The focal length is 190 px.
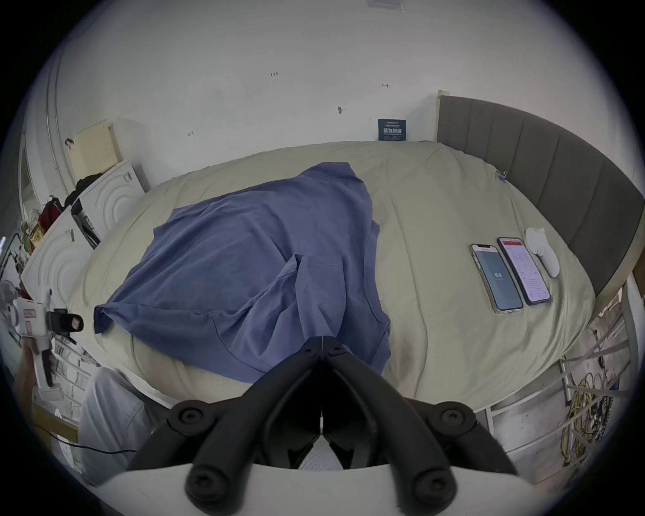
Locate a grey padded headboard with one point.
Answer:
[545,168]

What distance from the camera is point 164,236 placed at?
424 mm

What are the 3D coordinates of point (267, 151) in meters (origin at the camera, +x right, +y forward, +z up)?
(-0.326, 0.990, 0.635)

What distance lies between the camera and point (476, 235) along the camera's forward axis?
1.016 ft

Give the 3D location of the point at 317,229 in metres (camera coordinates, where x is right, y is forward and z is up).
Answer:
(-0.009, 0.348, 0.052)

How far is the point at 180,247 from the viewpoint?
36.8 cm

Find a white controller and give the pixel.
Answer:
(542, 250)

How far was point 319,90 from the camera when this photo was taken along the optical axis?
79.4 centimetres

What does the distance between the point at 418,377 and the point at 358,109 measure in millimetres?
1218

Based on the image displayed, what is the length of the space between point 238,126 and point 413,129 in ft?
3.545

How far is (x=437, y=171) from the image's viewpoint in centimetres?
50.7

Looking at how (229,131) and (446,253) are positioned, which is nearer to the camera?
(446,253)

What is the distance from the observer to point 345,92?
79.9cm

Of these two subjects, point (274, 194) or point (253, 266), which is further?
point (274, 194)

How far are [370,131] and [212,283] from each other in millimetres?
1150

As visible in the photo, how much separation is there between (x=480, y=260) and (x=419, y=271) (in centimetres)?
13.2

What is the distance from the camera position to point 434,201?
395mm

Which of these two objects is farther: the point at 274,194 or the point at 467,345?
the point at 274,194

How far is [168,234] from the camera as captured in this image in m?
0.423
